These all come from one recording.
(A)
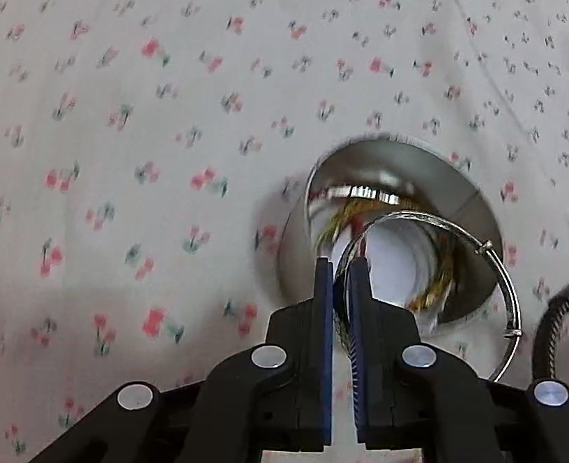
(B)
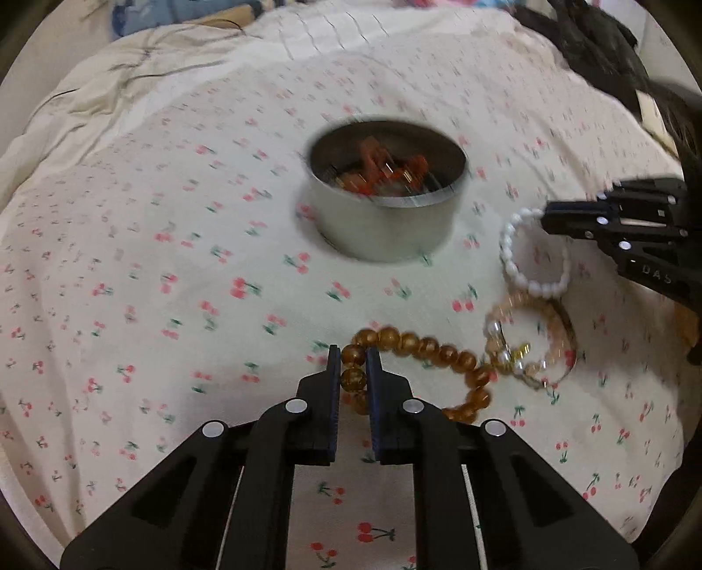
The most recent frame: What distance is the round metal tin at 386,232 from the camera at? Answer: 5.4 inches
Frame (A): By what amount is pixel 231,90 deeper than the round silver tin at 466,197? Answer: 1.6 inches
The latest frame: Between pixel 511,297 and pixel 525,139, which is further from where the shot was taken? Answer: Pixel 525,139
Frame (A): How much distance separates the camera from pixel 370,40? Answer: 11.5 inches
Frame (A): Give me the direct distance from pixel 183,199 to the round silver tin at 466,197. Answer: 5.6 inches
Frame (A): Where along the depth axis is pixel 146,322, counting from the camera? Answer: 7.2 inches
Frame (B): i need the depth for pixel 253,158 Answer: 8.2 inches
